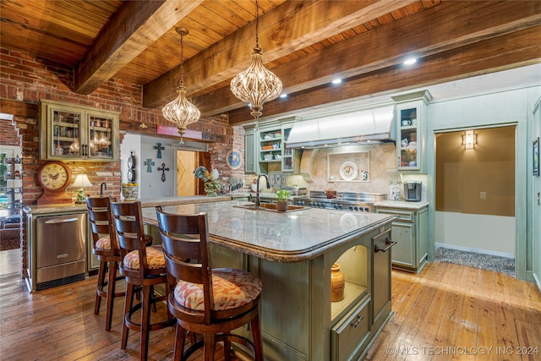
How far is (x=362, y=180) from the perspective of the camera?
179 inches

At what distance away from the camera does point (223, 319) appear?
1.21 metres

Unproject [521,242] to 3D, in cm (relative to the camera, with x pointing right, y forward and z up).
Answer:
(317, 322, -78)

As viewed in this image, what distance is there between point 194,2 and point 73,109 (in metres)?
2.61

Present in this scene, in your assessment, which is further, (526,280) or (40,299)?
(526,280)

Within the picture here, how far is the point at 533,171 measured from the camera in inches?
118

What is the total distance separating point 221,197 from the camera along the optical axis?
13.9ft

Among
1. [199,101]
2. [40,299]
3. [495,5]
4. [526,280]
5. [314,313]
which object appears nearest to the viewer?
[314,313]

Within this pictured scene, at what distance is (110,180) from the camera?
3.77 metres

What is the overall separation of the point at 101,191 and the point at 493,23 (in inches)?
166

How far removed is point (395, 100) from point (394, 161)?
0.98 metres

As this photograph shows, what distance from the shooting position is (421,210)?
3537 millimetres

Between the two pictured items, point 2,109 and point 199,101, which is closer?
point 2,109

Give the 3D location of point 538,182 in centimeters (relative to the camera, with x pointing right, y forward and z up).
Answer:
(297, 283, -2)

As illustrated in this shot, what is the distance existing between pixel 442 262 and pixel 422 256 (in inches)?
22.3

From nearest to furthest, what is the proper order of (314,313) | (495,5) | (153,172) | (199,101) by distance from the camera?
(314,313), (495,5), (199,101), (153,172)

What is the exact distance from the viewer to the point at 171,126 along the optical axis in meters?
4.39

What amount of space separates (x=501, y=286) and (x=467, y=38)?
2827mm

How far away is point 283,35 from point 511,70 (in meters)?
2.68

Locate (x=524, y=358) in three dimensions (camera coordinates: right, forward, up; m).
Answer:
(1.78, 1.80, -1.25)

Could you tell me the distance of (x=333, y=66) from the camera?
262 centimetres

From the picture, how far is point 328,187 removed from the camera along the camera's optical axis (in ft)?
16.3

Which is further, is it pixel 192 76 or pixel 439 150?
pixel 439 150
